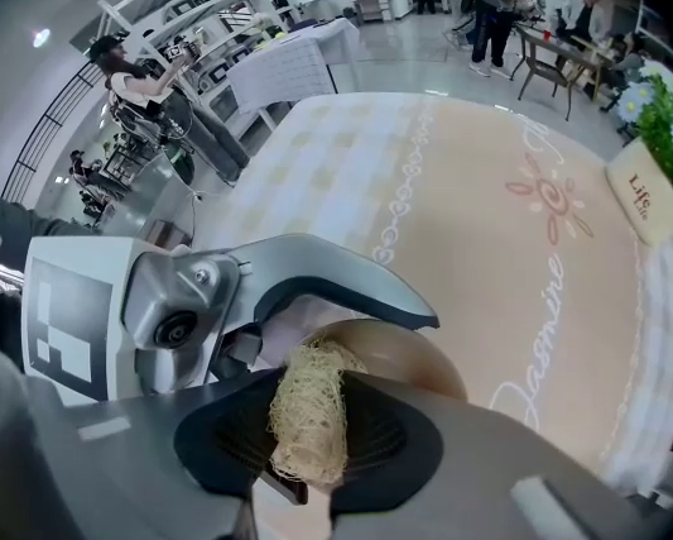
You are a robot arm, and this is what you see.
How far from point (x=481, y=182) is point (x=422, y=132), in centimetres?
9.7 cm
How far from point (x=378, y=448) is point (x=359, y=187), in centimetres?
21.1 cm
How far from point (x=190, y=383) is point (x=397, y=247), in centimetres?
17.6 cm
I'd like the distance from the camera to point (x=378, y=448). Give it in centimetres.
6.2 cm
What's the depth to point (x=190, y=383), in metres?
0.068 m
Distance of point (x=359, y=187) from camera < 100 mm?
no
